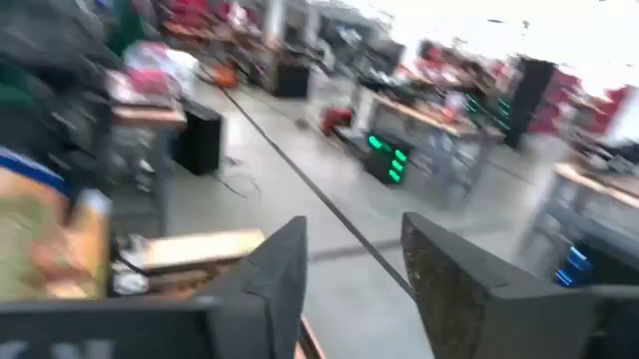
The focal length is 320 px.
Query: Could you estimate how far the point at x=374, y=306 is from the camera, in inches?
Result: around 80 in
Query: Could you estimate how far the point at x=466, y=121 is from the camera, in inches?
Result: around 143 in
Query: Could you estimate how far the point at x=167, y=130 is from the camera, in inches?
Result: around 72 in
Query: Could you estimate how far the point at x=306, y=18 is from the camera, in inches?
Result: around 222 in
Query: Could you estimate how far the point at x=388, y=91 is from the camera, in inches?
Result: around 165 in
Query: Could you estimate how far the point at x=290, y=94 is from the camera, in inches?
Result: around 242 in
